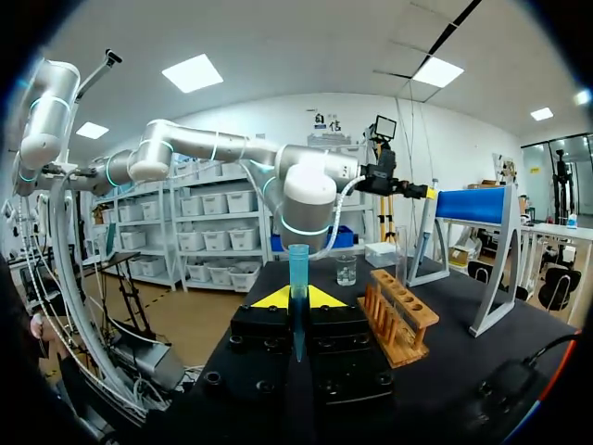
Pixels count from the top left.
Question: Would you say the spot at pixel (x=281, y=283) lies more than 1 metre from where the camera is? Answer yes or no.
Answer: No.

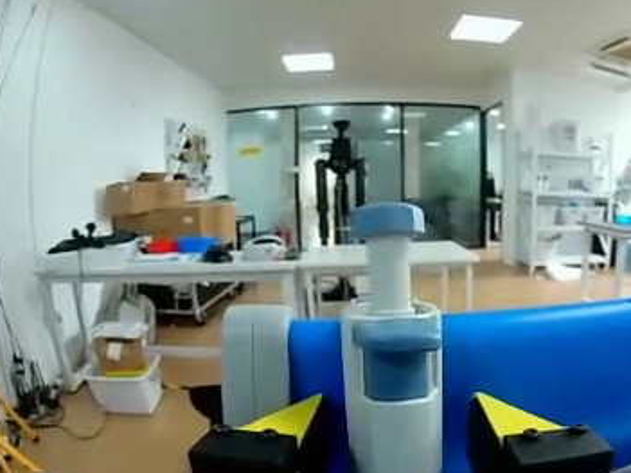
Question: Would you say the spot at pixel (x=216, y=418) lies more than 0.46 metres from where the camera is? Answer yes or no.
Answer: Yes.

